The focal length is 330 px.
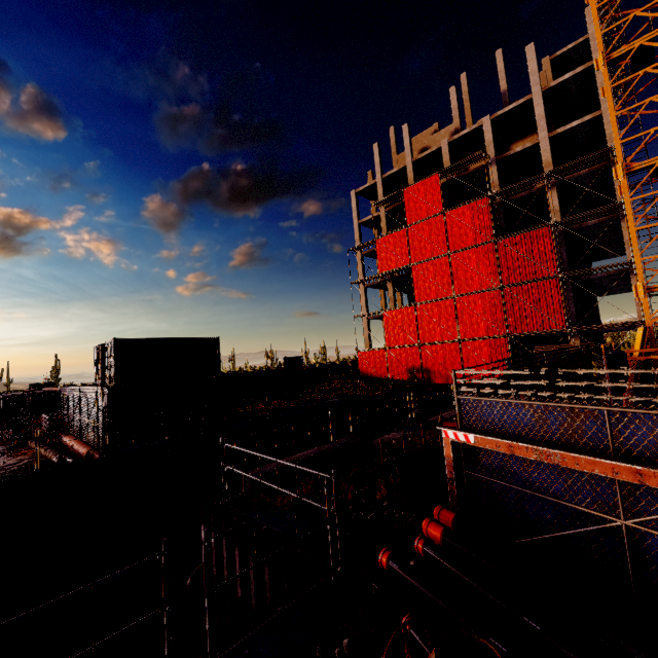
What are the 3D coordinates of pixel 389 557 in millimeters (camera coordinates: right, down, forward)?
(803, 3053, 4391)

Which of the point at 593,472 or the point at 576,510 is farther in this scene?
the point at 576,510

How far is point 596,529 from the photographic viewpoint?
3.58 meters

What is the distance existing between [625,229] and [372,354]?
2291 cm

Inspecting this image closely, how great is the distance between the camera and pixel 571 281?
84.0ft

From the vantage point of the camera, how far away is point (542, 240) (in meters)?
25.0

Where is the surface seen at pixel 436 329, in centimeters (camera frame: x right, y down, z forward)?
(1013, 5, 3102)

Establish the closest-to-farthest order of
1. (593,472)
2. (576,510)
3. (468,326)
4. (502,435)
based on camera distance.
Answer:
(593,472), (576,510), (502,435), (468,326)

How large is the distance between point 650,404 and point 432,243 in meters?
25.4

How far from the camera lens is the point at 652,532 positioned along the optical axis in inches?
122

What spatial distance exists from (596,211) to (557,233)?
2.83 meters

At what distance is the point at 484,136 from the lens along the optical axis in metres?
30.0

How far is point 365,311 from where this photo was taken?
39.5 m

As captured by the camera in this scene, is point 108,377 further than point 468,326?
No

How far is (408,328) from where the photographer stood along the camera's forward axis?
109 ft

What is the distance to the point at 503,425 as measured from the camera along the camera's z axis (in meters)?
4.54

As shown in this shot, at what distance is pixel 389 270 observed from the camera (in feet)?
122

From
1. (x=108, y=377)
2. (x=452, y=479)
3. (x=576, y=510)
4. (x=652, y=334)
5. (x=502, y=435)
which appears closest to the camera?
(x=576, y=510)

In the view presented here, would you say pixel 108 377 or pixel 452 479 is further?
pixel 108 377

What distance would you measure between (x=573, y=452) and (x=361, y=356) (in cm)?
3404

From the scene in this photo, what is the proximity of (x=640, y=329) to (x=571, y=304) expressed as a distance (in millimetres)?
13920

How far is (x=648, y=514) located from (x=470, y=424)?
2092mm

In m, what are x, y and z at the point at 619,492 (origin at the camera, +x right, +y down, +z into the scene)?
(2.93, 1.65, 3.32)
